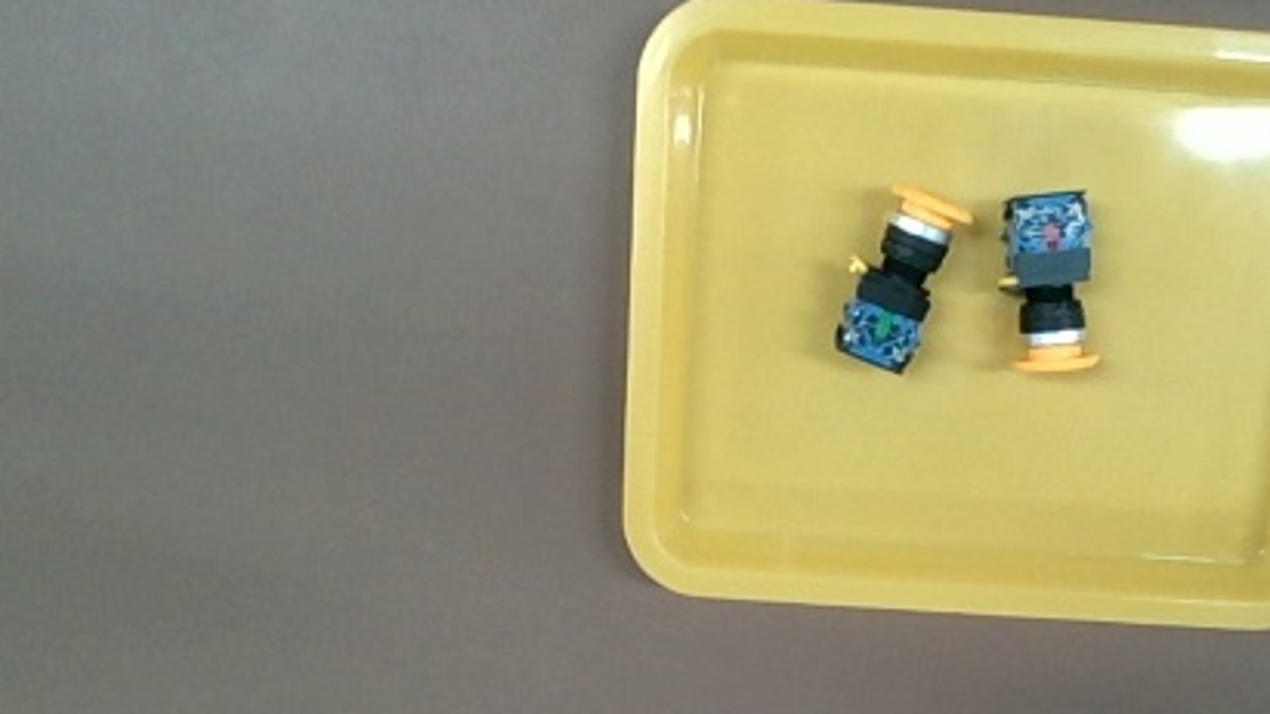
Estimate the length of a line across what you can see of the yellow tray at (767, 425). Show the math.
Real size: about 26.6 cm
Edges: (990, 614), (1030, 15)
Size in pixels = sqrt((1030 - 990)^2 + (614 - 15)^2) = 600 px
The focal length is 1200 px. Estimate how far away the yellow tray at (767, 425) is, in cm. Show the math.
Distance from the camera = focal length * real size / size in pixels = 1200 * 26.6 / 600 = 53.2 cm
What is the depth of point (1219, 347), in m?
0.558
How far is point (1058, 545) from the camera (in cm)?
58.0
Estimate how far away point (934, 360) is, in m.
0.560
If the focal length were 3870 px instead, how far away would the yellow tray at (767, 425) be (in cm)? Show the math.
Distance from the camera = focal length * real size / size in pixels = 3870 * 26.6 / 600 = 171.6 cm
